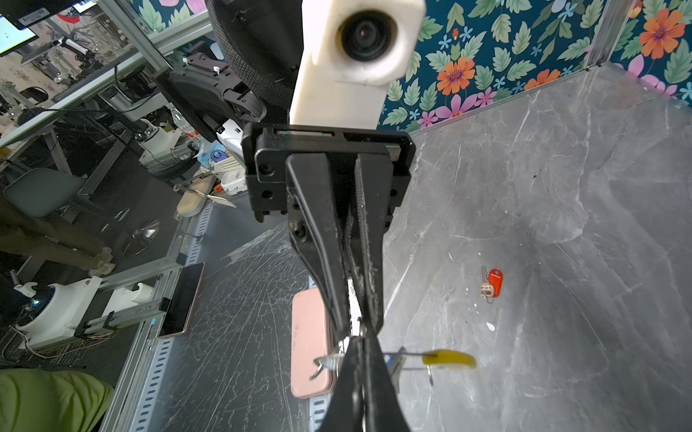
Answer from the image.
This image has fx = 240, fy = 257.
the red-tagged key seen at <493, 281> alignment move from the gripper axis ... right by 229 millimeters; down by 209 millimeters
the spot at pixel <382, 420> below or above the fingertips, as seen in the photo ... below
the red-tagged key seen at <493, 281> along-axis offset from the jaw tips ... 260 millimeters
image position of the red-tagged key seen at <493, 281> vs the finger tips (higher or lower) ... higher
